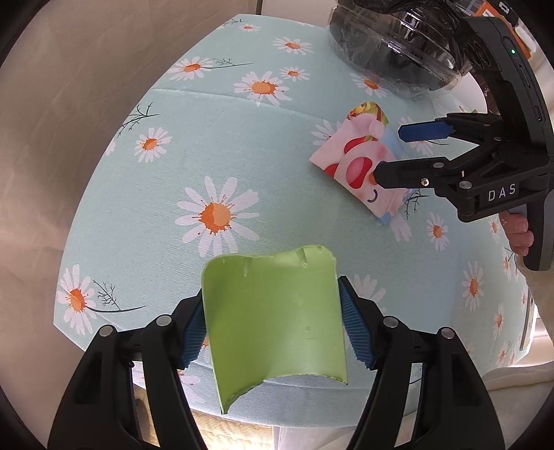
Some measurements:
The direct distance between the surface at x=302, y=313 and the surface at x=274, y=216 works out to 8 centimetres.
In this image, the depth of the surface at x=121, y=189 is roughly 15 centimetres.
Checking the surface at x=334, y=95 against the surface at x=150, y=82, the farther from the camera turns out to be the surface at x=150, y=82.
